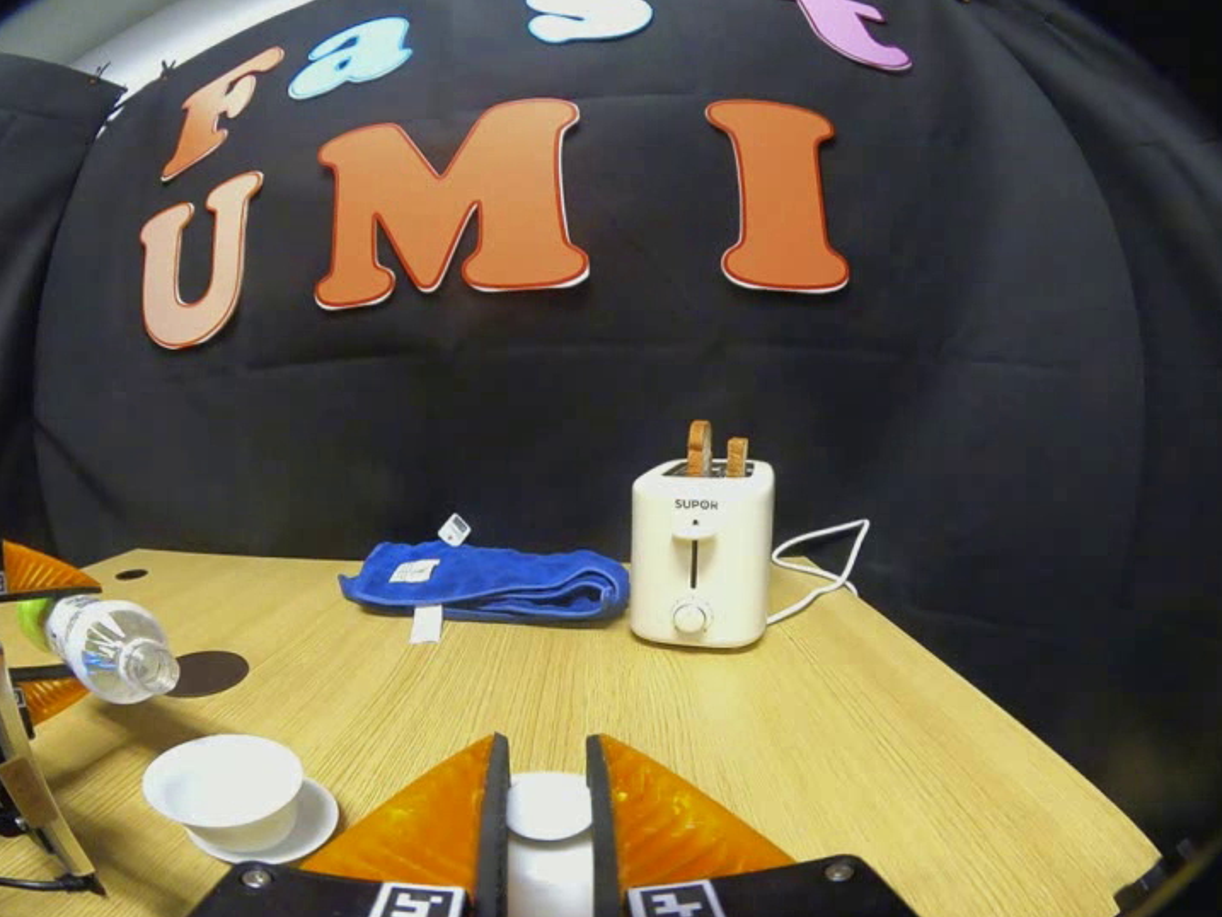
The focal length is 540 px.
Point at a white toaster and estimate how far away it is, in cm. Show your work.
Location: (697, 600)
Edge pixels: (630, 550), (770, 555)
Span in pixels = sqrt((770 - 630)^2 + (555 - 550)^2) = 140 px
True span: about 11.7 cm
Distance = focal length * true span / span in pixels = 540 * 11.7 / 140 = 45.1 cm
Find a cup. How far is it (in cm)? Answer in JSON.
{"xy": [220, 783], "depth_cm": 18.8}
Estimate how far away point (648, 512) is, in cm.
44.3
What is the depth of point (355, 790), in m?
0.262
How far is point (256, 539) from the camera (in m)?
0.760
